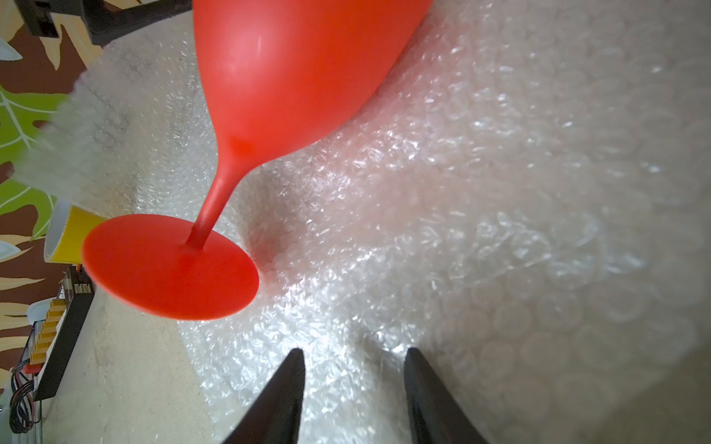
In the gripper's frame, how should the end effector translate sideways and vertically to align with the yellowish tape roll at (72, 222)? left: 279 millimeters, down: 23 millimeters
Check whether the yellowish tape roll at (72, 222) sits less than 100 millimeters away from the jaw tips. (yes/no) no
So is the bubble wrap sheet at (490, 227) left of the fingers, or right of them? right
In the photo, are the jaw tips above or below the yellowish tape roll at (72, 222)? below
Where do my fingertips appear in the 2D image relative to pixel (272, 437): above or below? above
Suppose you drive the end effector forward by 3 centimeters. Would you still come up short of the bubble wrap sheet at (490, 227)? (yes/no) no
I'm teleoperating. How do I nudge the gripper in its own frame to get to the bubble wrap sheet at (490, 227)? right: 49 millimeters, up: 46 millimeters, forward: 18 millimeters
